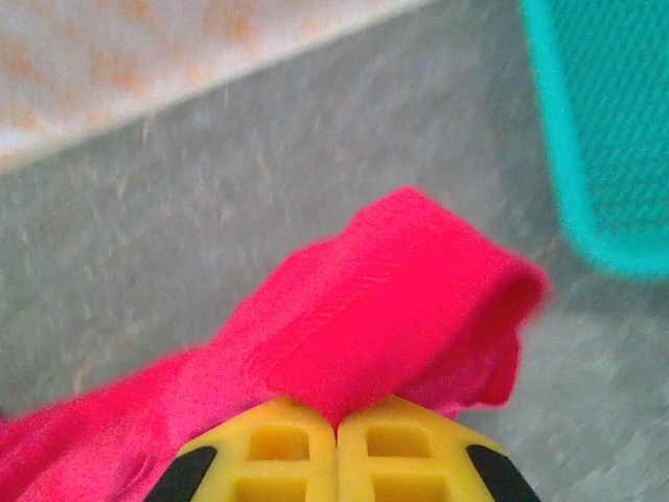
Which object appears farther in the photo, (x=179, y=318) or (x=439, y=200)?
(x=179, y=318)

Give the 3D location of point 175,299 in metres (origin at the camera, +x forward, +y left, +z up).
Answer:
(0.384, 0.154, -0.049)

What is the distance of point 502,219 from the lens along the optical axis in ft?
1.039

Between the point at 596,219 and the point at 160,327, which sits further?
the point at 160,327

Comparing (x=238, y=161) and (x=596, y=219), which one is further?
(x=238, y=161)

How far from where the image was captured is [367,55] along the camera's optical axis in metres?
0.391

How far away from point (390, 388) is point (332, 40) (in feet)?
1.327

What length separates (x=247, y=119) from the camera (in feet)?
1.355

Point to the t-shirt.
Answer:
(397, 303)

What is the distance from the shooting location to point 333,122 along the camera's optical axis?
38.3 cm

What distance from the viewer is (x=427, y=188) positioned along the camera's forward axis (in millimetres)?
340

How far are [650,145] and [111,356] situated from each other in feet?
1.611

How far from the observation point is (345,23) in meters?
0.411

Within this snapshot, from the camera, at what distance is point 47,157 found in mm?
487

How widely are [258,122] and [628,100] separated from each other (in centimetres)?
31.8

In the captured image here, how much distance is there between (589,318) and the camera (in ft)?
0.928

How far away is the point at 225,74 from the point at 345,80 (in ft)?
0.458

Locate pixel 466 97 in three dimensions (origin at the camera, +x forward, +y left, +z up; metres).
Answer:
(0.351, -0.110, 0.129)
